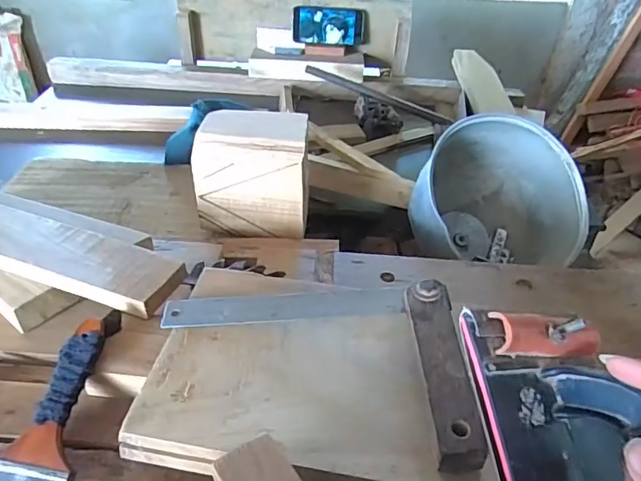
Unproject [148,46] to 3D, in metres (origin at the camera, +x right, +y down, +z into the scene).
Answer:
(-0.884, -0.998, 2.572)

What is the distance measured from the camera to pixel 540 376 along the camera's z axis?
273 millimetres

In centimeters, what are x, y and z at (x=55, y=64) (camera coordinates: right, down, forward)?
(-67.6, -44.9, 127.4)

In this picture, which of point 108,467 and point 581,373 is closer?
point 581,373

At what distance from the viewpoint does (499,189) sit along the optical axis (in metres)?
0.84

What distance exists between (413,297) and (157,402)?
0.715ft

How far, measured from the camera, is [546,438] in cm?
25.5

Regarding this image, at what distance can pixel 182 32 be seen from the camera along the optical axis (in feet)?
4.04

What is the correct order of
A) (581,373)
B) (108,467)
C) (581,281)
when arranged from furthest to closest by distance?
(581,281) > (108,467) > (581,373)

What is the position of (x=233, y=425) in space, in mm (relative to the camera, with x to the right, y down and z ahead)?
(-62, 132, 357)

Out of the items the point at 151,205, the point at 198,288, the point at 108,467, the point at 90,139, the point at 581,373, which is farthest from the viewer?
the point at 90,139

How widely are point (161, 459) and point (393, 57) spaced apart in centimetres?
114.8

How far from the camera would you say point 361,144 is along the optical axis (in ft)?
3.34

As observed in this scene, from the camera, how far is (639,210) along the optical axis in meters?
2.26

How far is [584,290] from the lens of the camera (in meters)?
0.59

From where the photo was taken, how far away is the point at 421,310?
412 mm

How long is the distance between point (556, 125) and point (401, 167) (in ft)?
6.08

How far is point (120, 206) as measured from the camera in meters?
0.76

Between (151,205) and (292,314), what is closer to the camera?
(292,314)

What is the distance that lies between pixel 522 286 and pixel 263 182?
34.1 cm

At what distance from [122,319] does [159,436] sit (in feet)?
0.54

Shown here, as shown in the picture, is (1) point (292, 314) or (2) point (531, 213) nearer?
(1) point (292, 314)

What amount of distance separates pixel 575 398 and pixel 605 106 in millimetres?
2600
